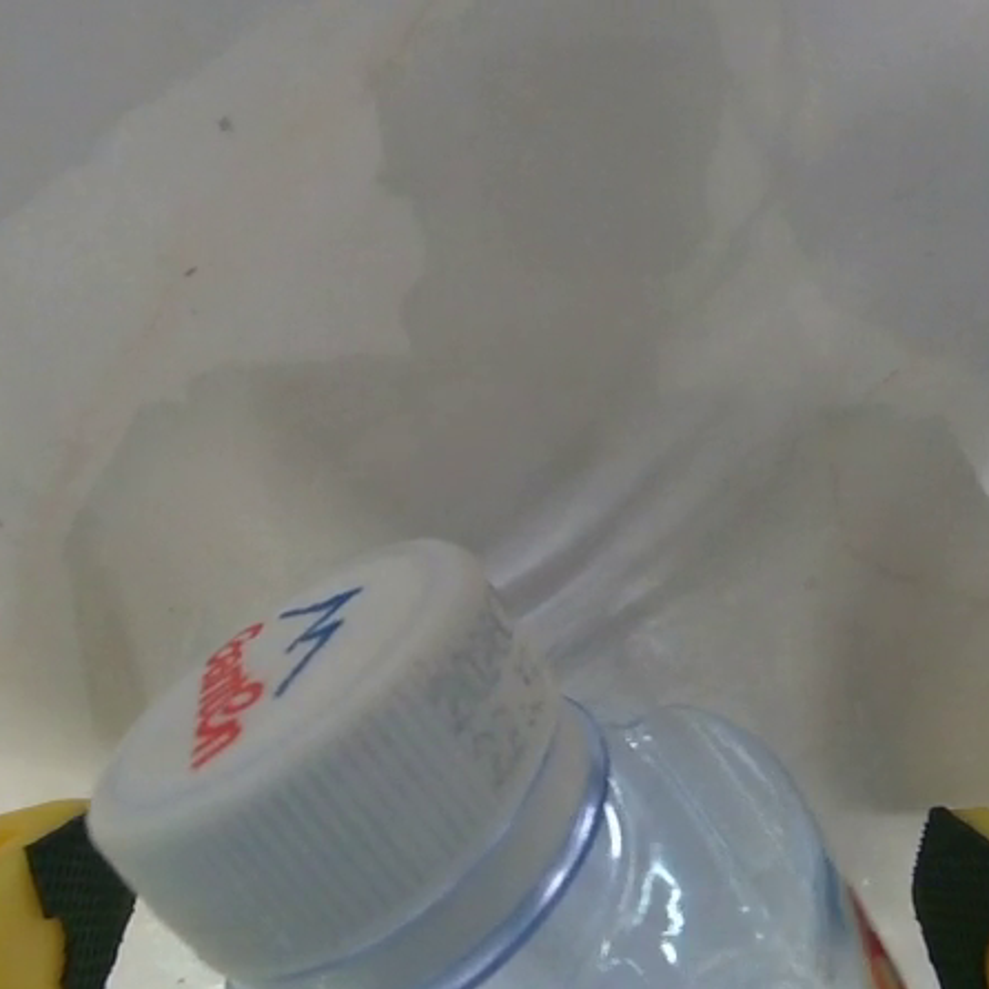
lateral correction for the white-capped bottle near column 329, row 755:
left
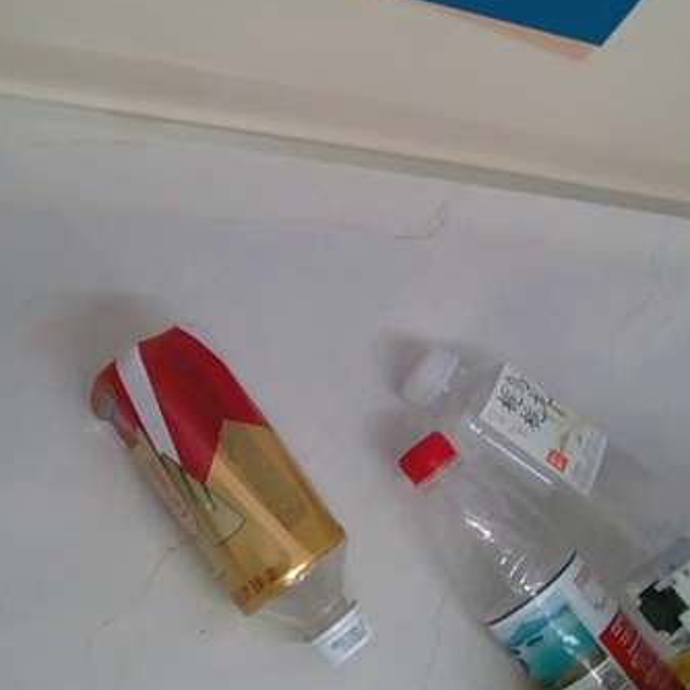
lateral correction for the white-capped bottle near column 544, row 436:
right
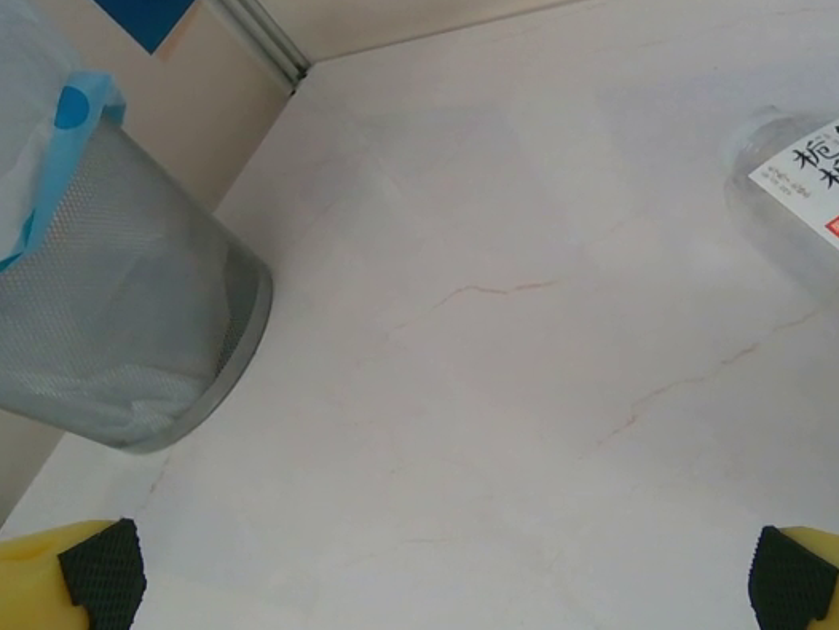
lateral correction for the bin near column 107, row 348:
left
